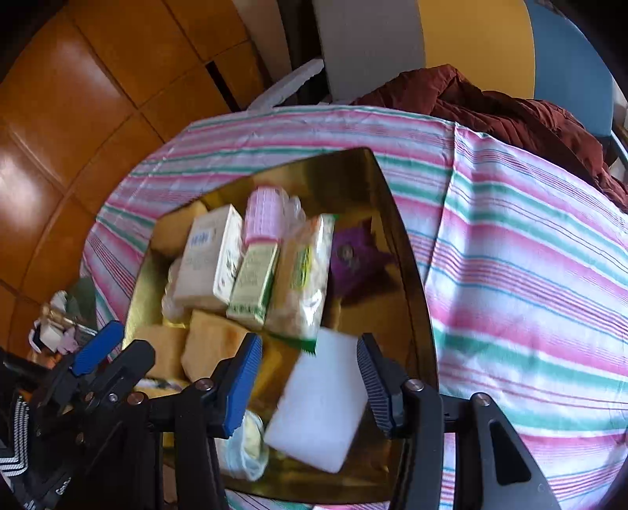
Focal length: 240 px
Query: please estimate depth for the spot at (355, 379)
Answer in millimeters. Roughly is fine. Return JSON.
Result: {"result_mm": 147}
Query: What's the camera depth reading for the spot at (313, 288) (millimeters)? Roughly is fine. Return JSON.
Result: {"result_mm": 173}
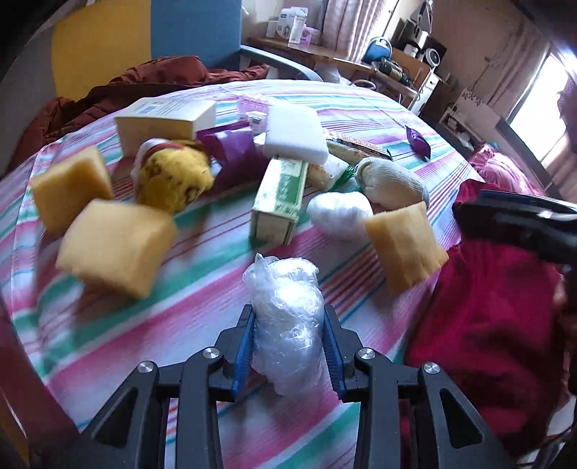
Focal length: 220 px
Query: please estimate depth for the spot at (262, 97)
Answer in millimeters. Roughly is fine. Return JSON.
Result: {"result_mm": 233}
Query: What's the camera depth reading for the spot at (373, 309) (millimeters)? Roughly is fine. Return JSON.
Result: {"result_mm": 151}
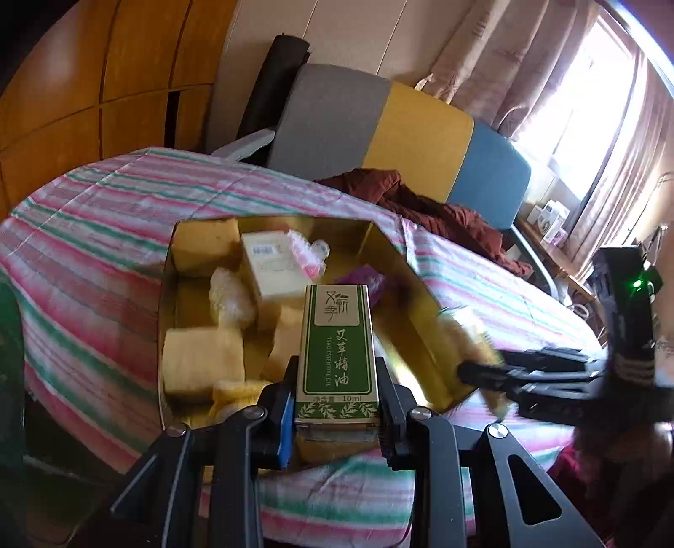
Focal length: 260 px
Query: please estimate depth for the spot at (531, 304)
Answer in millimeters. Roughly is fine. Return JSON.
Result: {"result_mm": 503}
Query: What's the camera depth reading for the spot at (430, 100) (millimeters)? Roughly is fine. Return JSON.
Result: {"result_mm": 769}
